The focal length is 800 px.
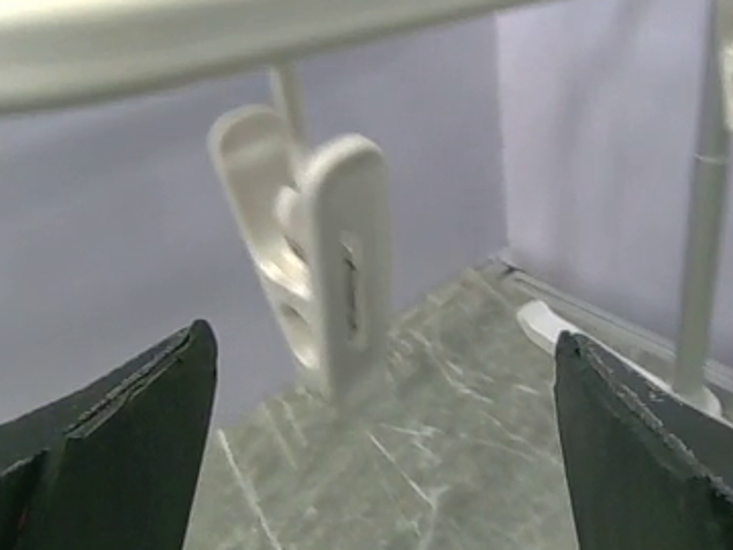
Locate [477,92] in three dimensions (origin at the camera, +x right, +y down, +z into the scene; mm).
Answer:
(113, -185, 798)

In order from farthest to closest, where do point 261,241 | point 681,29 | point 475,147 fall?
point 475,147 → point 681,29 → point 261,241

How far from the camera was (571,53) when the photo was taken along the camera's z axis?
720 mm

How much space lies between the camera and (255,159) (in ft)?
0.433

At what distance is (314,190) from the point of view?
0.378ft

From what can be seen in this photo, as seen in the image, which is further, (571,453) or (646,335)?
(646,335)

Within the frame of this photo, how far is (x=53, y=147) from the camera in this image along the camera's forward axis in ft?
1.803

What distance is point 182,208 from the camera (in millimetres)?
629

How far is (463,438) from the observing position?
67.2 centimetres

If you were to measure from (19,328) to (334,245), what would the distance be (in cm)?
51.6

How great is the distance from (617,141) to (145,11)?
0.692 m

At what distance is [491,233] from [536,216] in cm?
5.7

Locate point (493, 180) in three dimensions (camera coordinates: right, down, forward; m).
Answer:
(0.139, -0.103, 0.860)

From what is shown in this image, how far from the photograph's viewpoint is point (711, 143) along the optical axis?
48.9 centimetres

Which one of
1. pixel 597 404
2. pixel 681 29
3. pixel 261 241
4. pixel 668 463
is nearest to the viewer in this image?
pixel 668 463

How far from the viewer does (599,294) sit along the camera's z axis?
0.837m

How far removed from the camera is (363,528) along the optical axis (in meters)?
0.613

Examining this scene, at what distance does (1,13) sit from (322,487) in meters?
0.600

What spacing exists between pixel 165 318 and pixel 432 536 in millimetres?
271

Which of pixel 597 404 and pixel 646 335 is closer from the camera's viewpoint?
pixel 597 404

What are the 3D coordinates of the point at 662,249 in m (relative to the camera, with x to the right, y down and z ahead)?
(0.283, -0.024, 0.745)
